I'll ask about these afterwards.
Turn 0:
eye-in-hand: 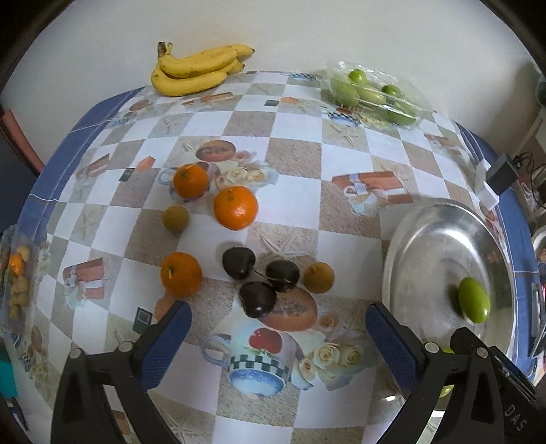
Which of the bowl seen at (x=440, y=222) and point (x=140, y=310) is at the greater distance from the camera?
the bowl seen at (x=440, y=222)
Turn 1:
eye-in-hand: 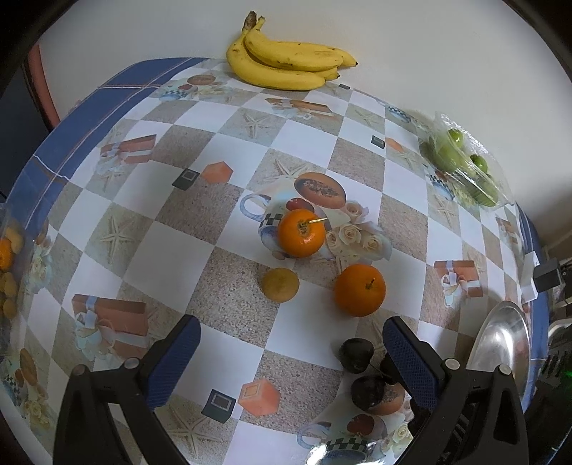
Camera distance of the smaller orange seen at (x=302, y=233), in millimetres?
157mm
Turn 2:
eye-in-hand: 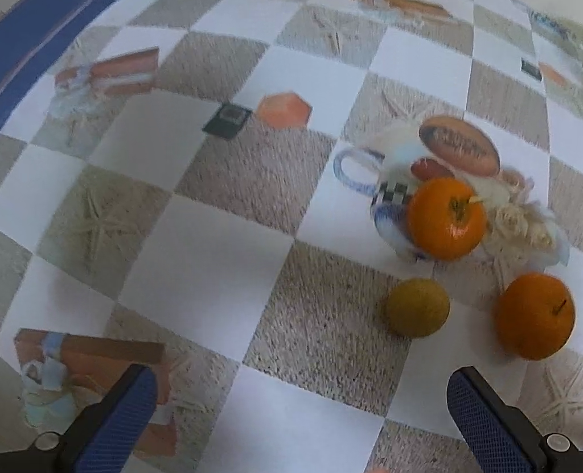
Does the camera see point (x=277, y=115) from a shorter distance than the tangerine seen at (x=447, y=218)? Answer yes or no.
no
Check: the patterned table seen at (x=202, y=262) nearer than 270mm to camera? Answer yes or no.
yes
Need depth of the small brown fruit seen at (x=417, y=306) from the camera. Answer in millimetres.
130mm
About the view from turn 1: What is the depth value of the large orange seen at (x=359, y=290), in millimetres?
147mm
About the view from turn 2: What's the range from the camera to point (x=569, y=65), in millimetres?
232mm
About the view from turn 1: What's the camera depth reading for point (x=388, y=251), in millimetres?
198mm
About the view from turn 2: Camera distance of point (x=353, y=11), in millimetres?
230mm
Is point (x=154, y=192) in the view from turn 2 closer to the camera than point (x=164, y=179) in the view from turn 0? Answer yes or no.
yes
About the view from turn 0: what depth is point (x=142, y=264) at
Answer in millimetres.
181mm
